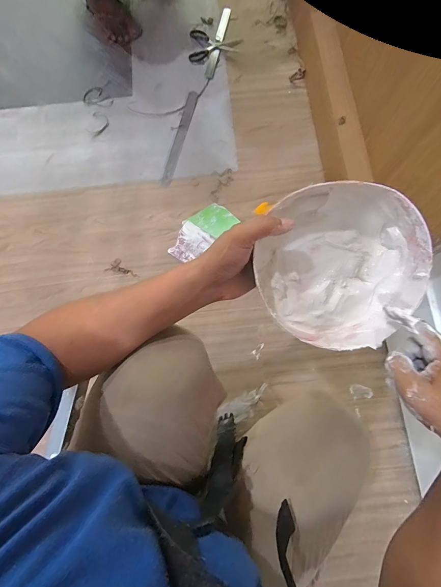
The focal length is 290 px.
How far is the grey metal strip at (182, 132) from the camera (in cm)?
85.5
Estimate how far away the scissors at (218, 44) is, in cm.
91.0
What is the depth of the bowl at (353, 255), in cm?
36.5
